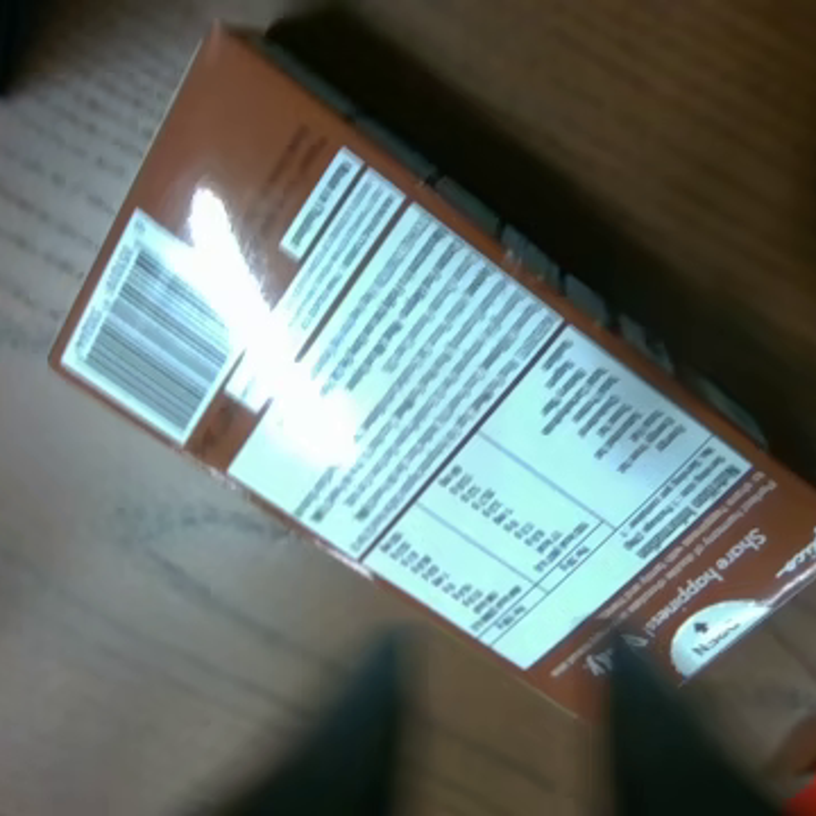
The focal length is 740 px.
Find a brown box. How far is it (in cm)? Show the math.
Location: (316, 329)
Opposite edges: (132, 191), (731, 640)
Span in the image = √((731 - 132)² + (640 - 191)²) = 749 px
Actual span ≈ 14.6 cm
Depth = focal length × actual span / span in the image = 740 × 14.6 / 749 = 14.4 cm
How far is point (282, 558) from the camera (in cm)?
18.6
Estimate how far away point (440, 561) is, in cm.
15.5
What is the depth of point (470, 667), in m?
0.196
